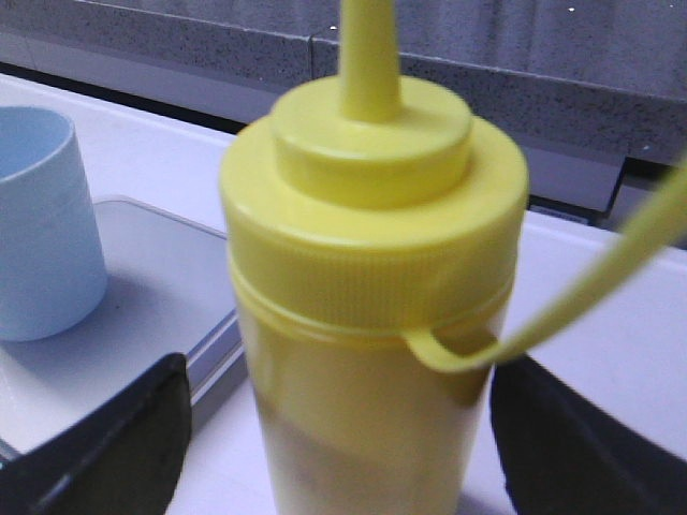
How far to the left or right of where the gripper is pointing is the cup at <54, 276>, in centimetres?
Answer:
12.1 cm left
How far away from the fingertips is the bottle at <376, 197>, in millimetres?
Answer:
about 49 mm
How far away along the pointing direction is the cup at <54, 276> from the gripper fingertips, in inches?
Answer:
about 4.0 in
